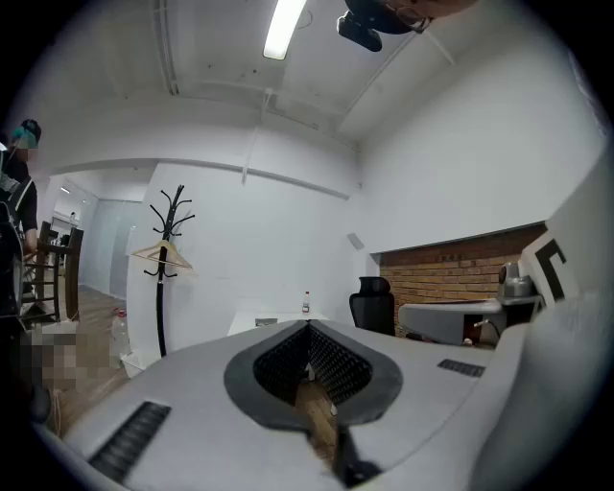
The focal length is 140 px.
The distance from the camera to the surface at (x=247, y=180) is 1.4 m.
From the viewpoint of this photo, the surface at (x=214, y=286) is 1.2 m away.
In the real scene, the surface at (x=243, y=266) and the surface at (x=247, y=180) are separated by 0.9 m, point to point.
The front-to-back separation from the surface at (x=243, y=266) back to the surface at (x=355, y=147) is 0.7 m.
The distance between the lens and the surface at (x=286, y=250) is 1.5 m.
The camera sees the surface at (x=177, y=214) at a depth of 1.1 m.
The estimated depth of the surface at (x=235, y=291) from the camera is 1.2 m.
